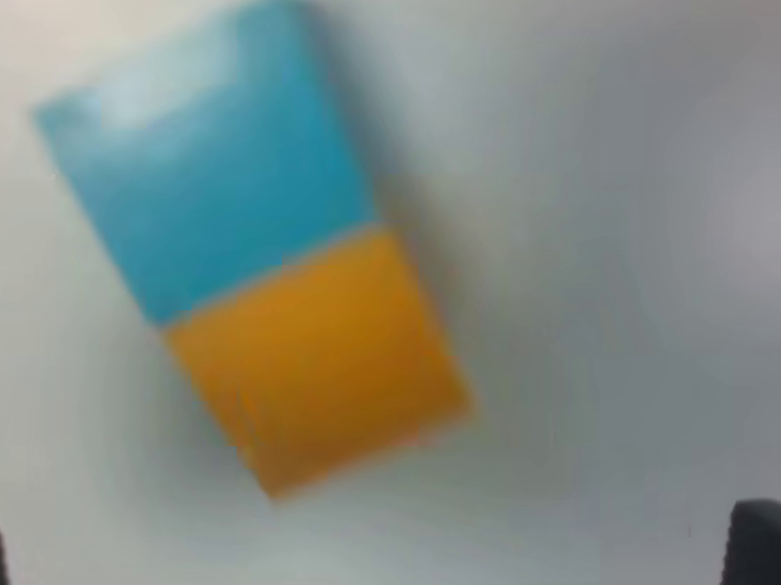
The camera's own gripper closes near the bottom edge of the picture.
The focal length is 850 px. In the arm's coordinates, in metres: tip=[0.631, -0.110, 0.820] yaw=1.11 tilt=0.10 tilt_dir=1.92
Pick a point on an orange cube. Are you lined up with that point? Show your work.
Orange cube: at (313, 363)
Spot straight below the gripper: (339, 463)
Error right in the image ≈ -0.004 m
Error up in the image ≈ 0.018 m
Image right, in the arm's axes = (cos(yaw), sin(yaw)) = (cos(1.11), sin(1.11)) = (0.445, 0.896)
Image up, in the arm's axes = (-sin(yaw), cos(yaw)) = (-0.896, 0.445)
Move = error right × image right + error up × image up = -0.004 × (0.445, 0.896) + 0.018 × (-0.896, 0.445) = (-0.018, 0.004) m
New position = tip + move = (0.631, -0.110) + (-0.018, 0.004) = (0.613, -0.106) m
Distance to move = √((-0.018)² + 0.004²) = 0.018 m
Lined up (within 0.02 m)? 0.018 < 0.02, so yes
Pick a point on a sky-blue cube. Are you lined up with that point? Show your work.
Sky-blue cube: at (214, 177)
Spot straight below the gripper: (339, 463)
Error right in the image ≈ -0.019 m
Error up in the image ≈ 0.049 m
Image right, in the arm's axes = (cos(yaw), sin(yaw)) = (cos(1.11), sin(1.11)) = (0.445, 0.896)
Image up, in the arm's axes = (-sin(yaw), cos(yaw)) = (-0.896, 0.445)
Move = error right × image right + error up × image up = -0.019 × (0.445, 0.896) + 0.049 × (-0.896, 0.445) = (-0.052, 0.005) m
New position = tip + move = (0.631, -0.110) + (-0.052, 0.005) = (0.579, -0.105) m
Distance to move = √((-0.052)² + 0.005²) = 0.052 m
Lined up (within 0.02 m)? 0.052 ≥ 0.02, so no
